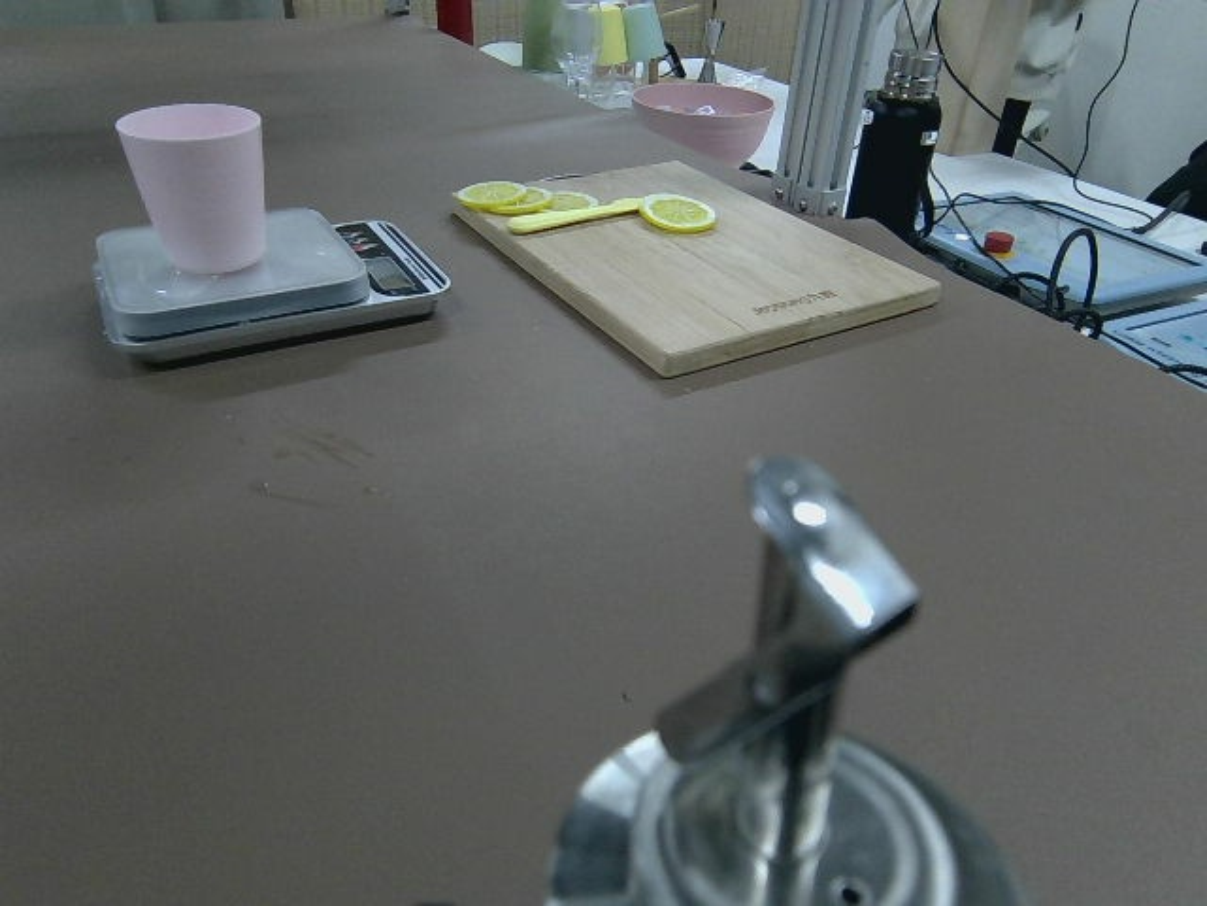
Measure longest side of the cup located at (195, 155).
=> 0.106 meters
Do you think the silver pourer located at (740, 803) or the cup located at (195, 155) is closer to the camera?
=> the silver pourer
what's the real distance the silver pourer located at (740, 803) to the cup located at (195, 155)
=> 0.449 meters
